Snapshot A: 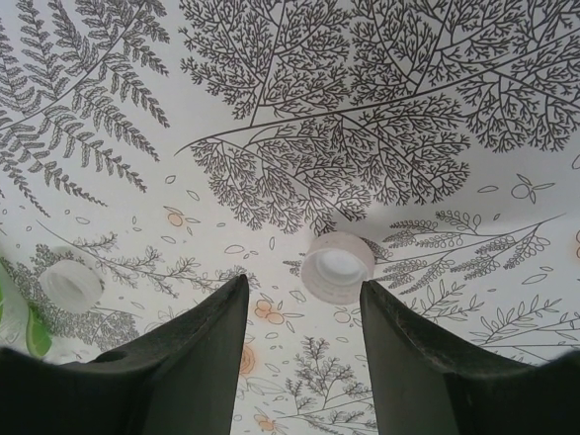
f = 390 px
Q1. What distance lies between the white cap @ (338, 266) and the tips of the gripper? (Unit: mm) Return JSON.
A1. {"answer_mm": 29}

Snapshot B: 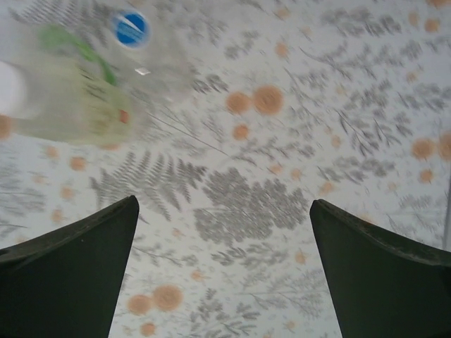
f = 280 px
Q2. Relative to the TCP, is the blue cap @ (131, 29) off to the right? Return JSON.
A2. {"answer": false}

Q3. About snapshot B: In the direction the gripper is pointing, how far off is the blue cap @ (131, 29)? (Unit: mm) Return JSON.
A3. {"answer_mm": 123}

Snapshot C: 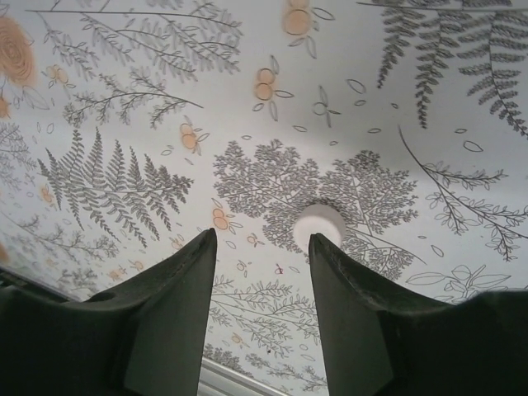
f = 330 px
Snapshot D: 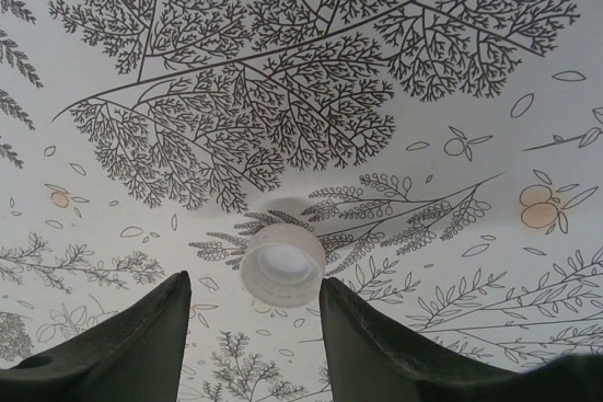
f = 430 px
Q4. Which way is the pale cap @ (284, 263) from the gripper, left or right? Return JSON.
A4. {"answer": "right"}

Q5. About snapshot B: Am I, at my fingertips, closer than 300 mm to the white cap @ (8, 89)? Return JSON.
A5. {"answer": true}

